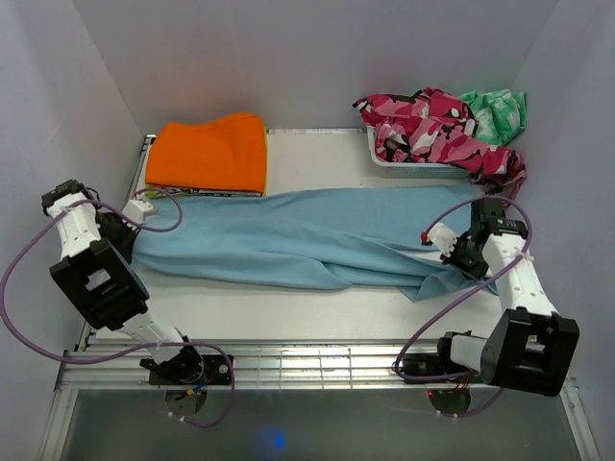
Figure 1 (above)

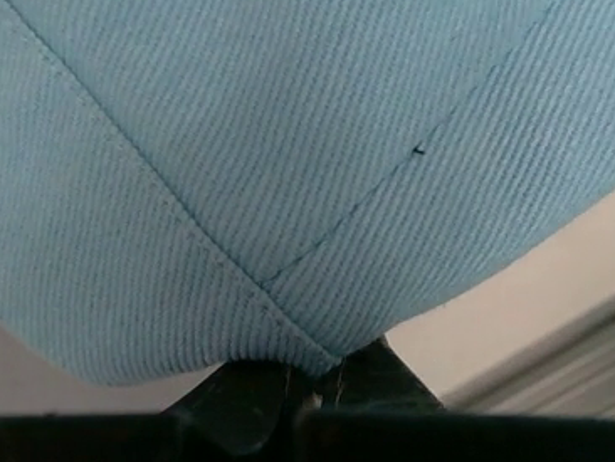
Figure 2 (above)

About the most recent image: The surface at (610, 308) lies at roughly 28.9 centimeters from the camera.
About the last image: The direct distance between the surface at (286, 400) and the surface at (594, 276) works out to 23.1 centimeters.
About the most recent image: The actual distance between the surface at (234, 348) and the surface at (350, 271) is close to 2.3 centimeters.
